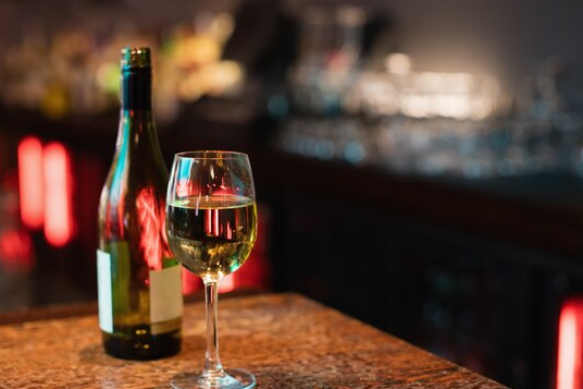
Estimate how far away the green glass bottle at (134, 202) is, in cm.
109.9
